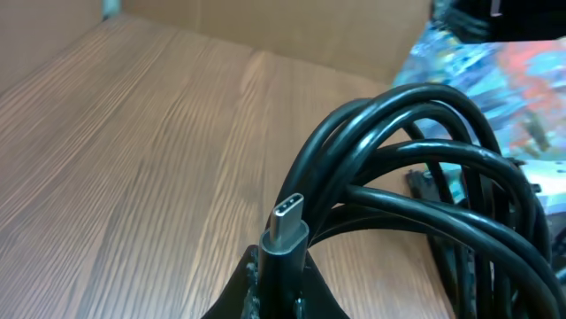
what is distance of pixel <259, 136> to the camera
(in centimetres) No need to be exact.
56 cm
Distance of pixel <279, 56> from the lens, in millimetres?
829 mm
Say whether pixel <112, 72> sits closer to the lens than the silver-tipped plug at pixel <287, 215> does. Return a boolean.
false
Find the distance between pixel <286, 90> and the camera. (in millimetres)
706 mm
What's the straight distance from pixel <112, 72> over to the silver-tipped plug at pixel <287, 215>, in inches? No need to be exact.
26 in
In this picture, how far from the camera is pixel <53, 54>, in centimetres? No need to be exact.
57 cm
